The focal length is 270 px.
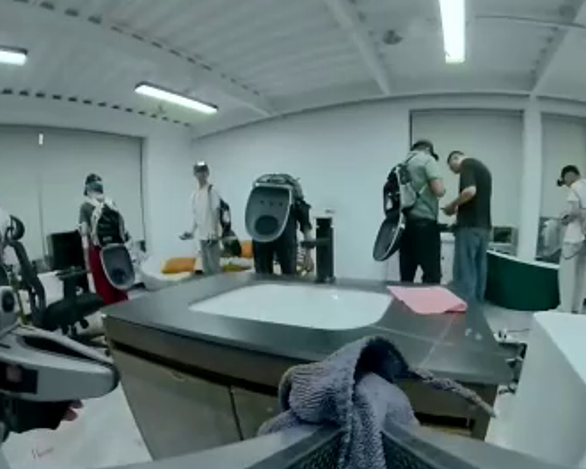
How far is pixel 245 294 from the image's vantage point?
28.70 inches

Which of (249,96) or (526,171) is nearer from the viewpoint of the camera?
(526,171)

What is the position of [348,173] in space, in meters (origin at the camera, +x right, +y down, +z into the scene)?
(0.783, -0.907, 3.909)

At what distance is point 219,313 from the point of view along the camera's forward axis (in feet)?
1.89

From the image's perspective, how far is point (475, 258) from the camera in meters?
2.11

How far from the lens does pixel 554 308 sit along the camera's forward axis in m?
1.93

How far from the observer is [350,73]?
338.4 centimetres

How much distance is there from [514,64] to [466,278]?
2648mm

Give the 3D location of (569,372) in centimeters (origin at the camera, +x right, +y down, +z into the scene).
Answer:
(72.0, 33.8, 41.1)

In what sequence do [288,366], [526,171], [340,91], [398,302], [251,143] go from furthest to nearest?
[251,143] > [340,91] > [526,171] > [398,302] > [288,366]

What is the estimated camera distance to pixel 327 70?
11.000 feet

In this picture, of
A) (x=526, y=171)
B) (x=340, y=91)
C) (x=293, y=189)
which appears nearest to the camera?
(x=293, y=189)

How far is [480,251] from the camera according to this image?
6.896ft

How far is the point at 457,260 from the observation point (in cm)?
221.5

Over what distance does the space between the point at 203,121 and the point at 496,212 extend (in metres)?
5.09

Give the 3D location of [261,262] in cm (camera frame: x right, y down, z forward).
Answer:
(-24.4, 20.9, 213.0)

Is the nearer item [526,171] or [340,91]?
[526,171]

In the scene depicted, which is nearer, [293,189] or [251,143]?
[293,189]

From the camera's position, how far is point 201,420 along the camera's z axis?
482mm

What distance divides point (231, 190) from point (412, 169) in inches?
136.85

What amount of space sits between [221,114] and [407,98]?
3079 millimetres

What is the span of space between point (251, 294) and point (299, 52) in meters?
3.20

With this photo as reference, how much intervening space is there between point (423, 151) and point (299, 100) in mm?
2541
